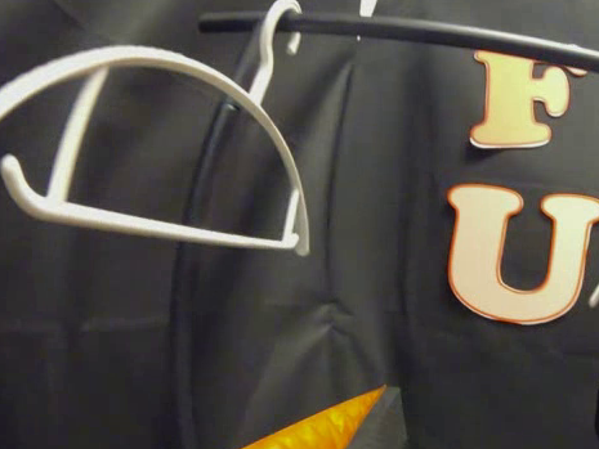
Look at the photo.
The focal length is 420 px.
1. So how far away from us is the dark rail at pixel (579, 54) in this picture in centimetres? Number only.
19.1
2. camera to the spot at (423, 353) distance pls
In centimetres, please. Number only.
82.5
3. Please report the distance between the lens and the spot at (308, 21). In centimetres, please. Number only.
28.9
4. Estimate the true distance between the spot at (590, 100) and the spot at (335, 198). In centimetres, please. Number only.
62.6
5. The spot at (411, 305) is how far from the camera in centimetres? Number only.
85.0
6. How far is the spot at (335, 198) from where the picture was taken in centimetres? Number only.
92.7
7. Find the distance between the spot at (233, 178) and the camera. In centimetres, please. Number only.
74.0
